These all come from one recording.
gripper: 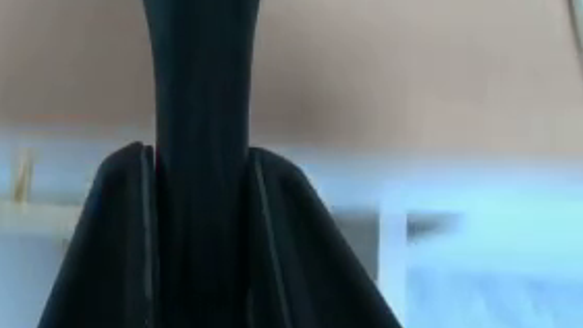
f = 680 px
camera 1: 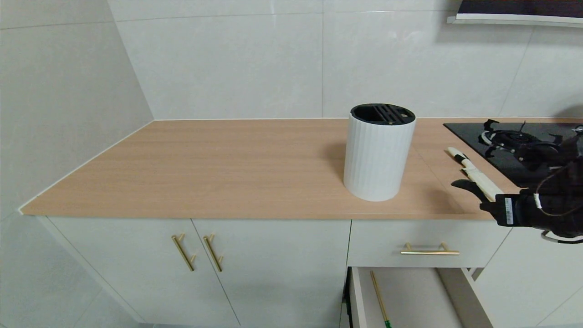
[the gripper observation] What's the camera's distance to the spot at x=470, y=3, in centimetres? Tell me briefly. I'd estimate 20.9 centimeters.
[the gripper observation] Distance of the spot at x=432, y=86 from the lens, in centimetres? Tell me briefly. Estimated at 20.2 centimeters.
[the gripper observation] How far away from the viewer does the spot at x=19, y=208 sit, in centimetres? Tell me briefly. The camera is 29.8 centimeters from the spot at x=19, y=208.
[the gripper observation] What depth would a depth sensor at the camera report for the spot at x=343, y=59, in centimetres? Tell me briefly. I'd estimate 20.1 centimeters.
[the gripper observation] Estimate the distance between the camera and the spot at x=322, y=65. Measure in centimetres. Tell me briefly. Roughly 19.9 centimeters from the viewpoint.
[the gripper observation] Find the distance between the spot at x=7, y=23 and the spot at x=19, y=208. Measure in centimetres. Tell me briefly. Looks like 13.4 centimeters.
